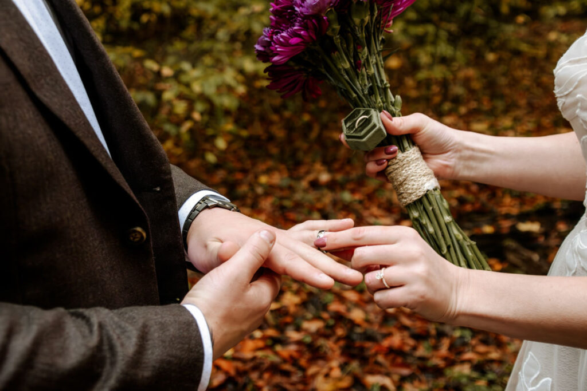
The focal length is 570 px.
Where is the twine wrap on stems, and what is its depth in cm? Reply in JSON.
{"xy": [410, 176], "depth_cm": 66.0}
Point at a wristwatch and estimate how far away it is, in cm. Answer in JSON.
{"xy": [200, 208], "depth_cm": 65.4}
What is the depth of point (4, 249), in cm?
44.2
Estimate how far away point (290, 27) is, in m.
0.61
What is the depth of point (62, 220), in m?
0.46
